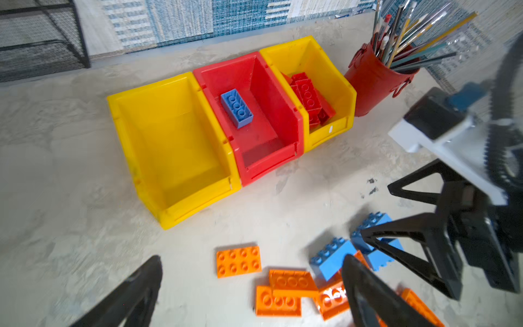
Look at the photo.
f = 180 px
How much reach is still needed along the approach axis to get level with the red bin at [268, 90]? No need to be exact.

The red bin at [268, 90] is 0.27 metres ahead.

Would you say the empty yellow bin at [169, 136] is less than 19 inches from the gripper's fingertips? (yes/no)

Yes

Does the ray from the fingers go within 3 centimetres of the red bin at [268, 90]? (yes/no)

No

